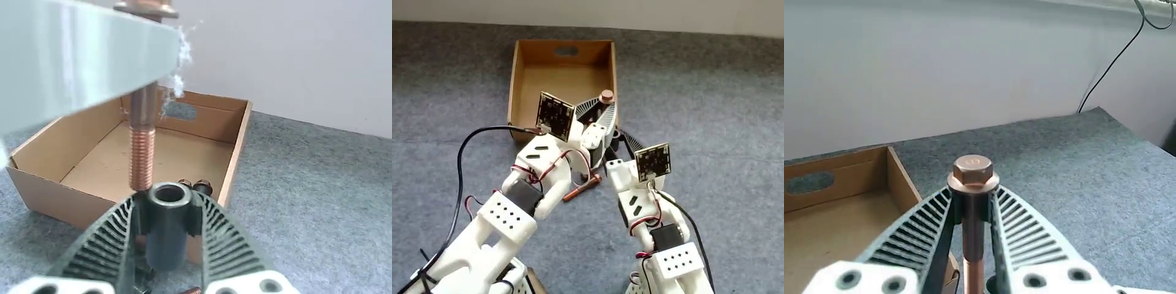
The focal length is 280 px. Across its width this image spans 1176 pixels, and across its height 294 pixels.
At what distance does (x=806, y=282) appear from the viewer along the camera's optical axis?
250 mm

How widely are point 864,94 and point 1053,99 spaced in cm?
40.5

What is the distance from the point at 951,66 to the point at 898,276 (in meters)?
0.419

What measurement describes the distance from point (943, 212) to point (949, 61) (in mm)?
381

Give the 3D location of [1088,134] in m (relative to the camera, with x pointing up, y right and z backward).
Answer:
(0.021, 0.249, -0.616)

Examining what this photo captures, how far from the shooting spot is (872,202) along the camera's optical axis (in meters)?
0.340

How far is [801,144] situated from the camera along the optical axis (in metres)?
0.399

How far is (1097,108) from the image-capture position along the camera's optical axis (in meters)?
0.741

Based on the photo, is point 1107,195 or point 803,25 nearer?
point 803,25

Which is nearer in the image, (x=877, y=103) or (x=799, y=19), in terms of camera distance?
(x=799, y=19)

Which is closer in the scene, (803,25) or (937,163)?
(803,25)

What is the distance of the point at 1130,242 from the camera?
0.372 m

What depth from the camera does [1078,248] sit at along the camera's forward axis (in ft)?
1.144

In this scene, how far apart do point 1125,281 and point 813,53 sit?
0.461 metres

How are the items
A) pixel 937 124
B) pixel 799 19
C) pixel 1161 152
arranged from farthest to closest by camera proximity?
pixel 1161 152
pixel 937 124
pixel 799 19

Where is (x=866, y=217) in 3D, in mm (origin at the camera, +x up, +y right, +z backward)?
(-85, -126, -320)

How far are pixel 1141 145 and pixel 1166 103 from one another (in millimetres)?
412

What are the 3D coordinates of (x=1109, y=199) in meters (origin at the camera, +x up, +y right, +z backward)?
(-0.088, 0.211, -0.441)

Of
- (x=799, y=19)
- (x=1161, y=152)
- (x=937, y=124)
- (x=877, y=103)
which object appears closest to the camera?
(x=799, y=19)

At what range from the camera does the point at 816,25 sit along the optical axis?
328 mm

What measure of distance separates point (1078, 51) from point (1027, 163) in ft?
0.910

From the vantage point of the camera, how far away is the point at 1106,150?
57.1 cm

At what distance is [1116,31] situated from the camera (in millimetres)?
601
